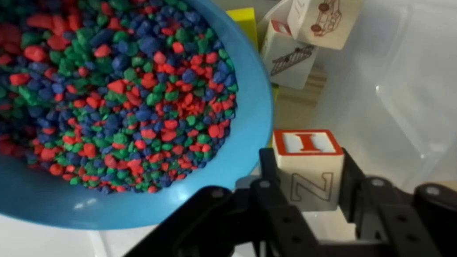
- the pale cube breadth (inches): 1.1
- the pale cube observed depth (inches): 5.8
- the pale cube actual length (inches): 1.6
